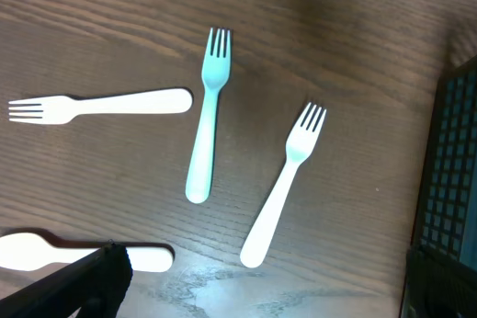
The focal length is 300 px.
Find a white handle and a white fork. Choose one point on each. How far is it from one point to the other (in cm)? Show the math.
White handle: at (259, 237), depth ≈ 27.9 cm
White fork: at (53, 109), depth ≈ 27.4 cm
Gap in the image plane ≈ 22.5 cm
Depth gap = 27.9 - 27.4 = 0.5 cm
Distance = √(gap in the image plane² + depth gap²) = √(22.5² + 0.5²) = 22.5 cm
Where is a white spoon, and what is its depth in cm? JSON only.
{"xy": [20, 251], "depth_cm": 26.6}
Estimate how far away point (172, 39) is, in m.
0.282
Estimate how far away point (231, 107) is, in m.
0.283
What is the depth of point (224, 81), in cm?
27.9
